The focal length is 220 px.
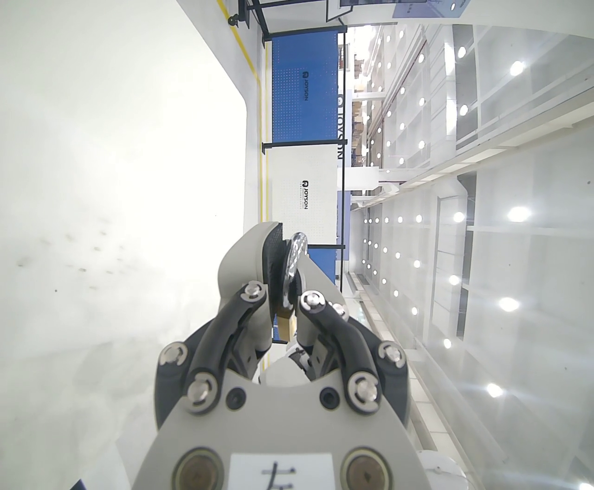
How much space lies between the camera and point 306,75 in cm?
294.7

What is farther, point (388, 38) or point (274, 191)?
point (388, 38)

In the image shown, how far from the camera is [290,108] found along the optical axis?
3.043 meters

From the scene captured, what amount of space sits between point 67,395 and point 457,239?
8067 mm

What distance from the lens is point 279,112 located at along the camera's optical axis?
307.9cm

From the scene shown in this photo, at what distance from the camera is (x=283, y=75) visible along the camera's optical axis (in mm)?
2996

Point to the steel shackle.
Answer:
(295, 261)

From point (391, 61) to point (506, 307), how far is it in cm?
814.5

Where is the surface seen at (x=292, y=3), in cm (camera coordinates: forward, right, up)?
(219.6, 4.0, 258.7)

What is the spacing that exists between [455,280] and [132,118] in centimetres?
804.2

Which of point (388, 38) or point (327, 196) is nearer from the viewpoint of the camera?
point (327, 196)

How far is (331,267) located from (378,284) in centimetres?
754.5

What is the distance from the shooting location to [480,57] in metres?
4.661

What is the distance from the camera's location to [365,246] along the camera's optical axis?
32.653ft

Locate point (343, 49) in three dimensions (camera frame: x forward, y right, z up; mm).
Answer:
(2887, 740, 2660)

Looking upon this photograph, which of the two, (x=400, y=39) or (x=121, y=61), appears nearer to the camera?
(x=121, y=61)

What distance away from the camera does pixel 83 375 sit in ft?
0.693

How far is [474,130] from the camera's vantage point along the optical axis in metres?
5.242
